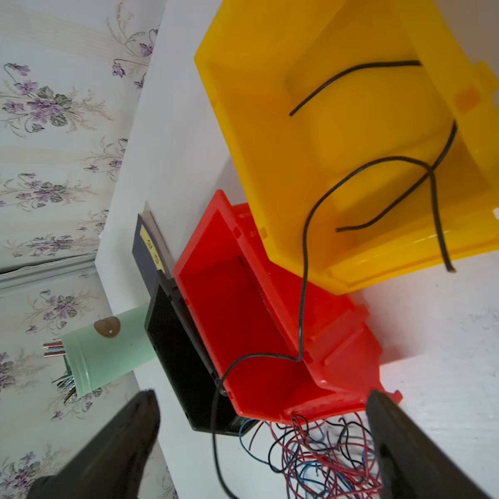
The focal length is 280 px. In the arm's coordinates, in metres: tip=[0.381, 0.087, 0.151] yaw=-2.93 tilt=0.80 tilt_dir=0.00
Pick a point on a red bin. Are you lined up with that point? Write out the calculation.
Red bin: at (240, 292)
Where the gripper would land, going straight down: (410, 278)
Offset right in the picture ≈ -0.157 m
Offset up in the picture ≈ -0.058 m
Picture right, in the arm's axes = (cos(yaw), sin(yaw)) = (cos(-2.93), sin(-2.93)) = (-0.978, -0.210)
Picture up, in the arm's axes = (-sin(yaw), cos(yaw)) = (0.210, -0.978)
Move = offset right × picture right + offset up × picture up = -0.157 × (-0.978, -0.210) + (-0.058) × (0.210, -0.978) = (0.141, 0.090) m
Goal = tip + move = (0.381, 0.087) + (0.141, 0.090) = (0.522, 0.177) m
Length of the move = √(0.141² + 0.090²) = 0.167 m
Lined up (within 0.02 m)? 0.167 ≥ 0.02, so no
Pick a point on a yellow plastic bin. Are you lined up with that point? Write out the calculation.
Yellow plastic bin: at (273, 47)
Where the gripper would land, going straight down: (410, 278)
Offset right in the picture ≈ -0.102 m
Offset up in the picture ≈ 0.144 m
Picture right, in the arm's axes = (cos(yaw), sin(yaw)) = (cos(-2.93), sin(-2.93)) = (-0.978, -0.210)
Picture up, in the arm's axes = (-sin(yaw), cos(yaw)) = (0.210, -0.978)
Move = offset right × picture right + offset up × picture up = -0.102 × (-0.978, -0.210) + 0.144 × (0.210, -0.978) = (0.130, -0.119) m
Goal = tip + move = (0.381, 0.087) + (0.130, -0.119) = (0.511, -0.032) m
Length of the move = √(0.130² + (-0.119)²) = 0.176 m
Lined up (within 0.02 m)? 0.176 ≥ 0.02, so no
